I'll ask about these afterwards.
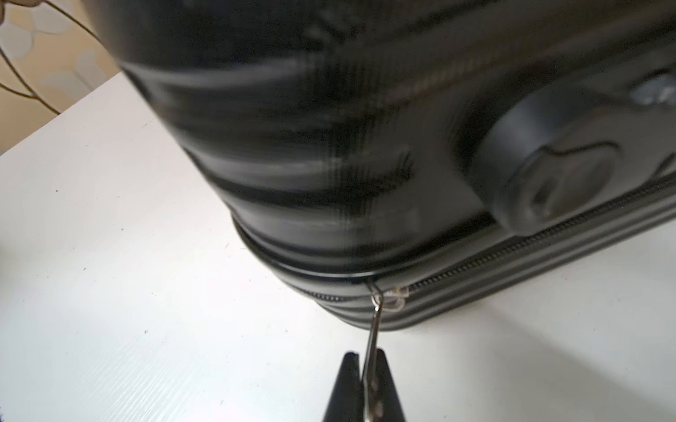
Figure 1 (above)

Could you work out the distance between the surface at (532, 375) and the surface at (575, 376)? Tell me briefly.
2.2cm
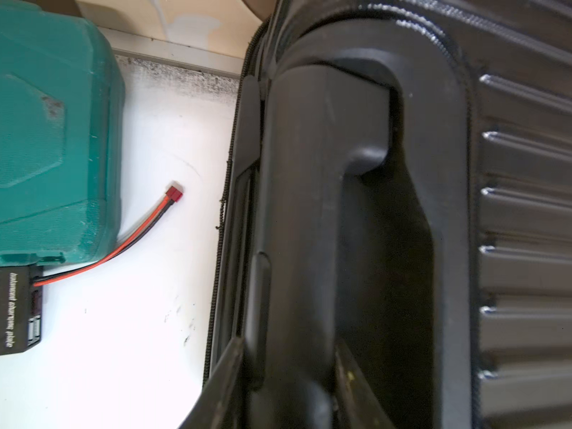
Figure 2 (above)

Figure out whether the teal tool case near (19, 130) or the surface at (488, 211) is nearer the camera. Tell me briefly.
The surface at (488, 211).
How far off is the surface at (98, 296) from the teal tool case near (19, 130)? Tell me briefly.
Around 14.4cm.
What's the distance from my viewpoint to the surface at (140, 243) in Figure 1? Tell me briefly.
Estimated at 30.3cm.
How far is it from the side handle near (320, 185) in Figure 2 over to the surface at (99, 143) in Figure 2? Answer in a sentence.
I'd say 21.2cm.
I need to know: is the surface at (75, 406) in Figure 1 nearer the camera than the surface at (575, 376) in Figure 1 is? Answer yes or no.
no
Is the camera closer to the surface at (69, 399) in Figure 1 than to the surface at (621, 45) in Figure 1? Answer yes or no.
no
